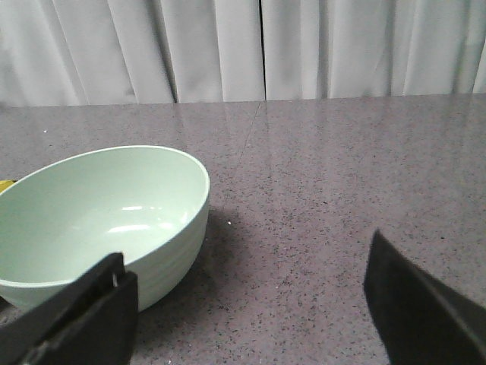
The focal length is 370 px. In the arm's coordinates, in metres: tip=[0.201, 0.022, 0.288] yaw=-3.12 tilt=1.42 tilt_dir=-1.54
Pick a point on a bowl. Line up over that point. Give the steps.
Bowl: at (132, 201)
Spot straight below the gripper: below the image
Gap right in the image ≈ -0.140 m
Gap up in the image ≈ 0.266 m
Image right, in the arm's axes = (cos(yaw), sin(yaw)) = (cos(-3.12), sin(-3.12)) = (-1.000, -0.022)
Image up, in the arm's axes = (-sin(yaw), cos(yaw)) = (0.022, -1.000)
Move = gap right × image right + gap up × image up = -0.140 × (-1.000, -0.022) + 0.266 × (0.022, -1.000) = (0.146, -0.263) m
Target = tip + move = (0.201, 0.022) + (0.146, -0.263) = (0.347, -0.241) m
Length of the move = √(0.146² + (-0.263)²) = 0.301 m
Lined up before moving (within 0.02 m)? 0.301 ≥ 0.02, so no
